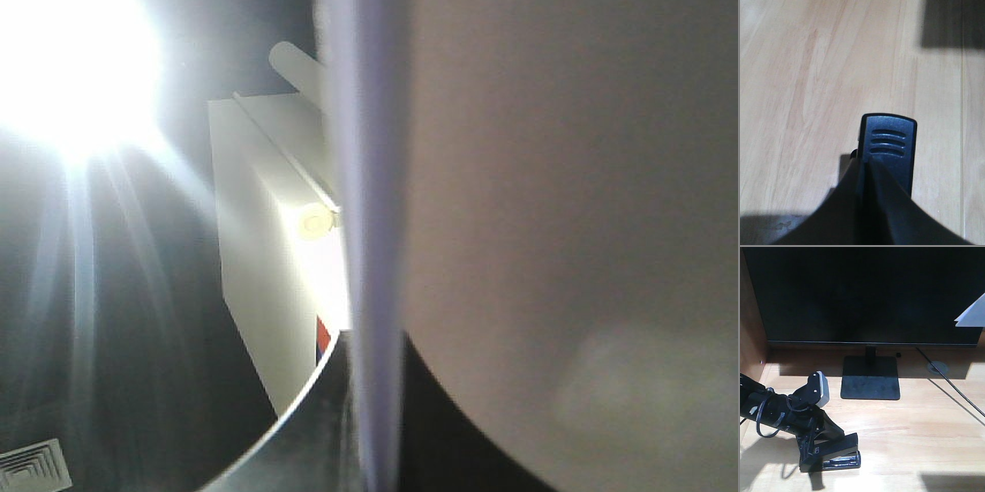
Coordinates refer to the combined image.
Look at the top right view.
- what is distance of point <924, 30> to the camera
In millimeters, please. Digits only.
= 271
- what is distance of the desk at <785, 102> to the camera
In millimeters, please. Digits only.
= 231
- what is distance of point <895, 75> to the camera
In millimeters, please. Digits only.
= 247
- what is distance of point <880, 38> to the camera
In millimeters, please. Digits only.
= 264
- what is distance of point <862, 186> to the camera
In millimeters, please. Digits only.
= 91
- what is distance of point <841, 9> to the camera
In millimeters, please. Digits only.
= 280
